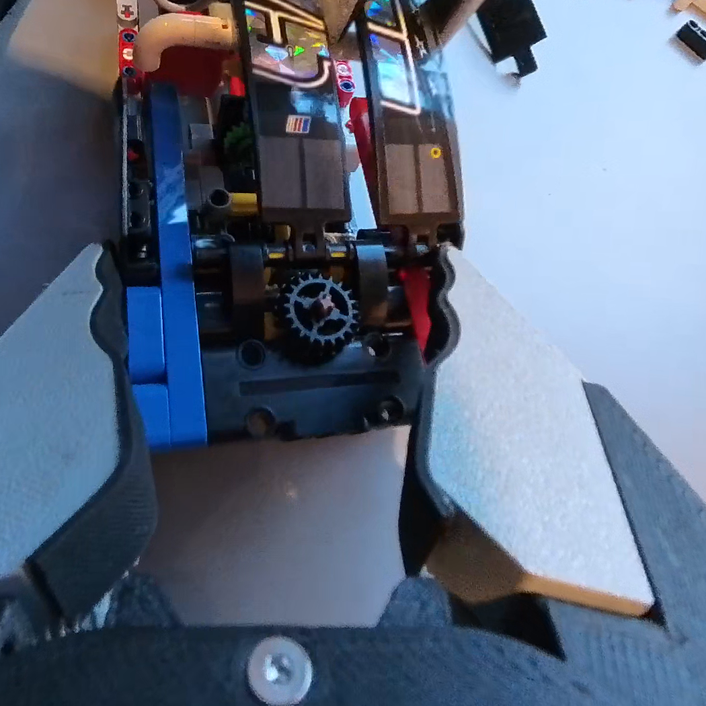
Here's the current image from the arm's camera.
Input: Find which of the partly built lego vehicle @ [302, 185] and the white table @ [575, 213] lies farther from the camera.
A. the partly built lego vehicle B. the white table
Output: B
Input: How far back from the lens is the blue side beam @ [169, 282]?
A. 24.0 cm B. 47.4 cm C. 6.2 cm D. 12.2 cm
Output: D
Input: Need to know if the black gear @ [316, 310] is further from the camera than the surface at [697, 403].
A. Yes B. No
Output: B
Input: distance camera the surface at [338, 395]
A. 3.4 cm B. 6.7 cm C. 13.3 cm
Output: C
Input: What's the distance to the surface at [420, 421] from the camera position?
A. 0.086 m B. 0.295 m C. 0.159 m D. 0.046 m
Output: A
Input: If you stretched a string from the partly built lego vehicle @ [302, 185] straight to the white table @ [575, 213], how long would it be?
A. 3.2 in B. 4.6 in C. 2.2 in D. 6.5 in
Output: D
